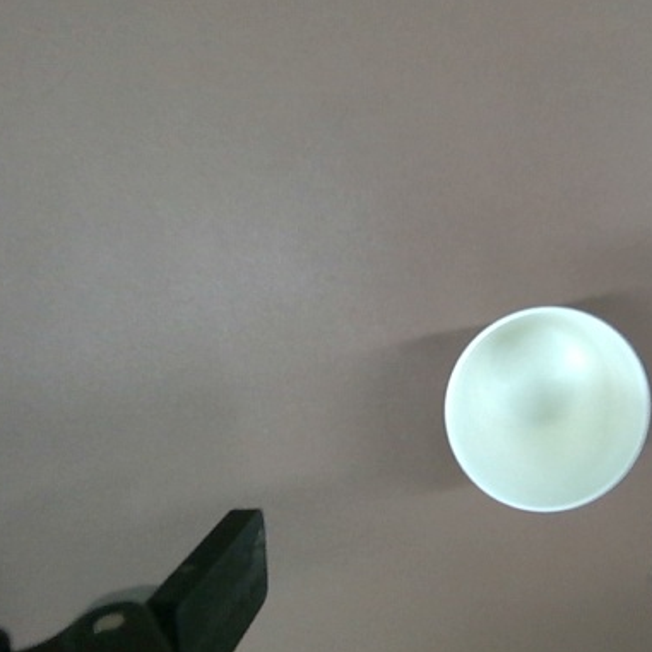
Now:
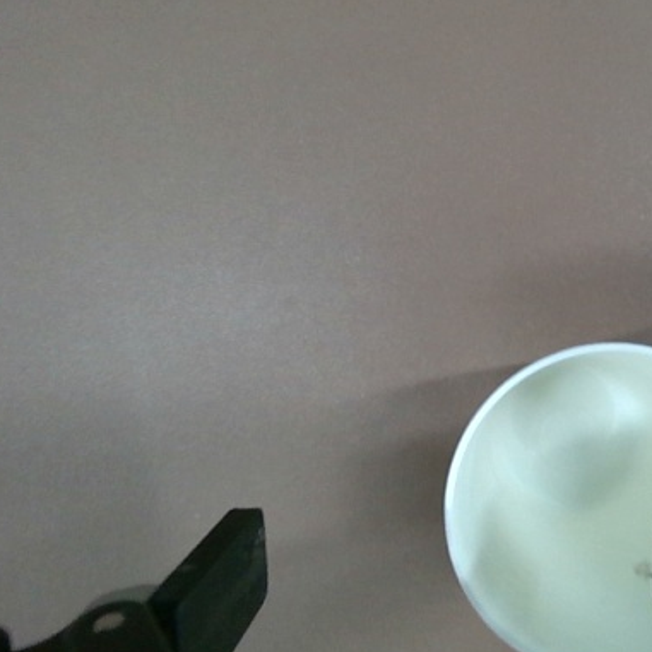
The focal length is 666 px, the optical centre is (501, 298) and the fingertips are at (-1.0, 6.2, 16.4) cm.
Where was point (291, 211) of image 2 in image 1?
[331, 212]
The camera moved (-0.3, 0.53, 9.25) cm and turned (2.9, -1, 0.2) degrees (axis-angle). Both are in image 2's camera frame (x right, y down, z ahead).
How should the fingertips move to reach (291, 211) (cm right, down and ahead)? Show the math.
Same point in image 1: (331, 212)
Lens distortion: small
Without the rotation = (331, 212) rotated by (-2.9, 1, -0.2) degrees = (344, 247)
Disparity in x = 344 - 291 = 53 px
Pixels from centre = 344 - 501 = -157 px
Depth = (focal length * move right - pixels from centre * move ahead) / disparity = (666 * (-0.3) - (-157) * 9.25) / 53 = (-199.8 - (-1452.25)) / 53 = 1252.45 / 53 = 23.6 cm
Right of the camera = (x - centre x) * depth / focal length = (291 - 501) * 23.6 / 666 = -7.4 cm
Down from the camera = (y - centre y) * depth / focal length = (211 - 298) * 23.6 / 666 = -3.1 cm
Offset = (right, down, depth) - fingertips = (-7.4, -3.1, 23.6) - (-1.0, 6.2, 16.4) = (-6.4, -9.3, 7.2) cm
Is that point where the fingertips would close? no
